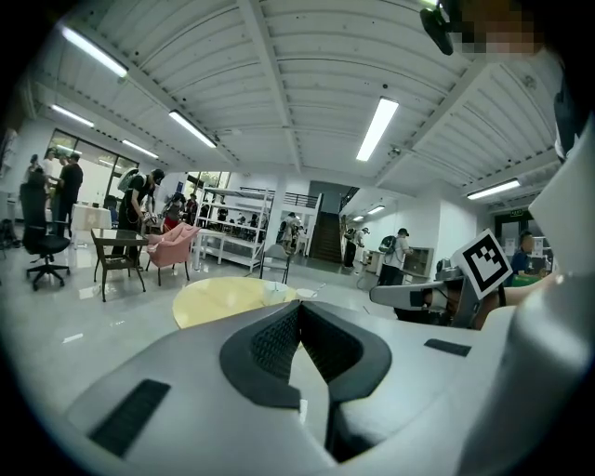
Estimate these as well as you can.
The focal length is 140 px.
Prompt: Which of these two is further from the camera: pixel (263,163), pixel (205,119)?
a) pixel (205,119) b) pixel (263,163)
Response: b)

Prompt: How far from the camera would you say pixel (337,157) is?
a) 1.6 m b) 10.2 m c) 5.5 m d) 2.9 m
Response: d)

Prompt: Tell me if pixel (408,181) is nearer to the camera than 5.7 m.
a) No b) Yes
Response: b)

